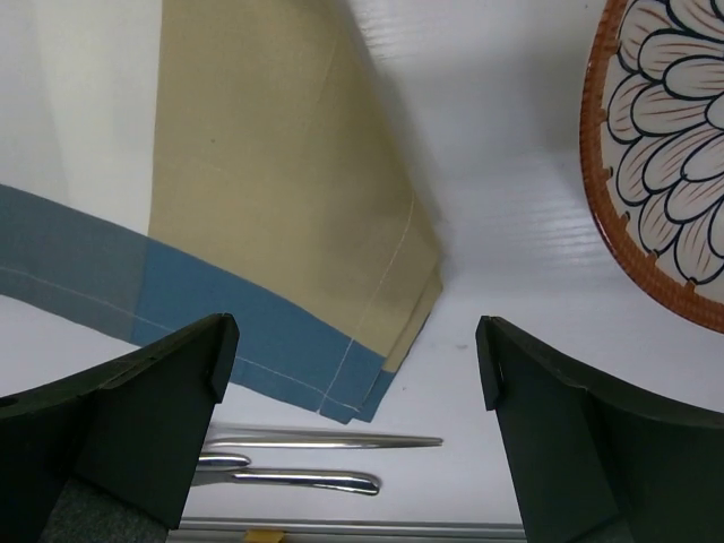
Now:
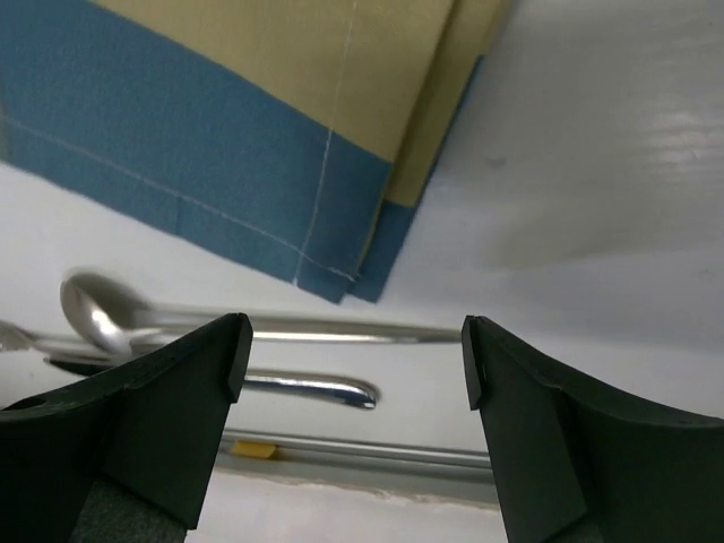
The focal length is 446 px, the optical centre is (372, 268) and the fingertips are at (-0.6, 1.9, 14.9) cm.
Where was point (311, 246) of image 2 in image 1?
[332, 391]
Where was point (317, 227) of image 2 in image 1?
[337, 382]
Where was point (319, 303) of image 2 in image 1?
[334, 424]
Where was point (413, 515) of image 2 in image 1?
out of view
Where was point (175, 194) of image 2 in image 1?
[245, 360]
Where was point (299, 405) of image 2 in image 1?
[312, 495]
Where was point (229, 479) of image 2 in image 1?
out of view
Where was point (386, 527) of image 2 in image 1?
out of view
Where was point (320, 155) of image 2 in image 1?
[344, 348]
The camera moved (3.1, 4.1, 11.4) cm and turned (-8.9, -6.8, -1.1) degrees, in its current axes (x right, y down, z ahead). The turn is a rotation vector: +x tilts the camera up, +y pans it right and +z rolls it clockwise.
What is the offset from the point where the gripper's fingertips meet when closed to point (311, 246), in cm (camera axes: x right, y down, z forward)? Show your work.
In image 1: (332, 391)
Lens distortion: small
Corrected for the turn = (332, 391) rotated by (8.9, 6.8, 1.1) degrees = (384, 318)
Shift in x = 384 - 311 = 73 px
Pixels from centre = 384 - 372 = 12 px
Depth = (focal length * move right - pixels from centre * move ahead) / shift = (446 * 3.1 - 12 * 11.4) / 73 = (1382.6 - 136.8) / 73 = 1245.8 / 73 = 17.1 cm
Right of the camera = (x - centre x) * depth / focal length = (311 - 372) * 17.1 / 446 = -2.3 cm
Down from the camera = (y - centre y) * depth / focal length = (246 - 268) * 17.1 / 446 = -0.8 cm
Offset = (right, down, depth) - fingertips = (-2.3, -0.8, 17.1) - (-0.6, 1.9, 14.9) = (-1.7, -2.7, 2.2) cm
Would the fingertips close on that exact spot? no
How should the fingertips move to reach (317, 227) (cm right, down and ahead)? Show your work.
In image 1: (337, 382)
Lens distortion: small
Corrected for the turn = (337, 382) rotated by (8.9, 6.8, 1.1) degrees = (389, 310)
Shift in y = 310 - 227 = 83 px
Pixels from centre = 310 - 268 = 42 px
Depth = (focal length * move down - pixels from centre * move ahead) / shift = (446 * 4.1 - 42 * 11.4) / 83 = (1828.6 - 478.8) / 83 = 1349.8 / 83 = 16.3 cm
Right of the camera = (x - centre x) * depth / focal length = (317 - 372) * 16.3 / 446 = -2.0 cm
Down from the camera = (y - centre y) * depth / focal length = (227 - 268) * 16.3 / 446 = -1.5 cm
Offset = (right, down, depth) - fingertips = (-2.0, -1.5, 16.3) - (-0.6, 1.9, 14.9) = (-1.4, -3.4, 1.4) cm
Would the fingertips close on that exact spot? no
